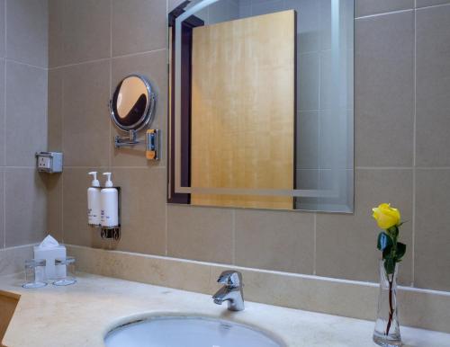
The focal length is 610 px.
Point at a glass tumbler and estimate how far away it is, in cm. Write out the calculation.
Pixel: (34, 273)
Endpoints: (33, 287), (36, 259)
Size in the image = sqrt((36 - 33)^2 + (287 - 259)^2) = 28 px
True size: about 8.9 cm
Distance from the camera = focal length * true size / size in the image = 610 * 8.9 / 28 = 193.9 cm
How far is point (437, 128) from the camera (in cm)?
155.2
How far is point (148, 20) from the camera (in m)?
1.972
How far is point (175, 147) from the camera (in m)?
1.914
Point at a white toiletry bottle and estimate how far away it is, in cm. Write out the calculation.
Pixel: (94, 201)
Endpoints: (94, 172), (94, 225)
Size in the image = 225 - 172 = 53 px
True size: about 17.6 cm
Distance from the camera = focal length * true size / size in the image = 610 * 17.6 / 53 = 202.6 cm
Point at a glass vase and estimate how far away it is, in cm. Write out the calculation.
Pixel: (387, 310)
Endpoints: (382, 262), (387, 346)
Size in the image = sqrt((387 - 382)^2 + (346 - 262)^2) = 84 px
True size: about 20.7 cm
Distance from the camera = focal length * true size / size in the image = 610 * 20.7 / 84 = 150.3 cm
